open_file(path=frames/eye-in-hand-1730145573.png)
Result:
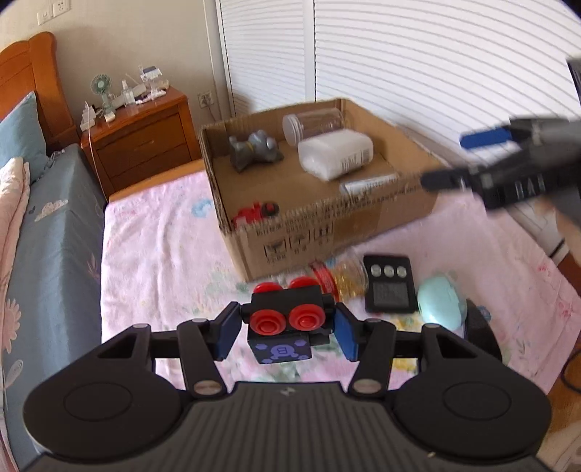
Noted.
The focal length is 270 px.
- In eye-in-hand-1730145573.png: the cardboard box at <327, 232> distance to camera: 258 mm
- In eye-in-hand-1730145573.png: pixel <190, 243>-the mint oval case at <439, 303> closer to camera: the mint oval case at <439, 303>
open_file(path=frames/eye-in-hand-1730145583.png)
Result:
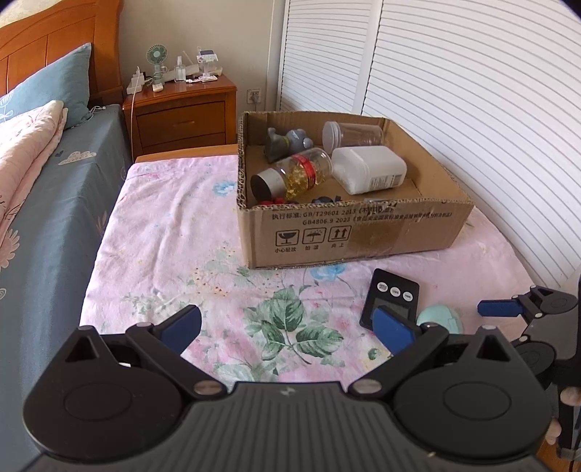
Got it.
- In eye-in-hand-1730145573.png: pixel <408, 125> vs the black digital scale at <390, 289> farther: pixel <408, 125>
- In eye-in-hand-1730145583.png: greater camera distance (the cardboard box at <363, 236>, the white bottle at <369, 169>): the white bottle
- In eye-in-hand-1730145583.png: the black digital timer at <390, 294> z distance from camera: 244 mm
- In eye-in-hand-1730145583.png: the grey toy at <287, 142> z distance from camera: 361 mm
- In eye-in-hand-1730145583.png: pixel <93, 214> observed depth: 524 mm
